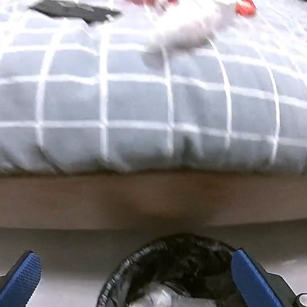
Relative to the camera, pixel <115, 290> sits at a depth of 32 centimetres.
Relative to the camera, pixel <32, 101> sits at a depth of 16 centimetres.
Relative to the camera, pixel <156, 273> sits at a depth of 40 centimetres.
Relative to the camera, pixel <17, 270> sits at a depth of 8 centimetres.
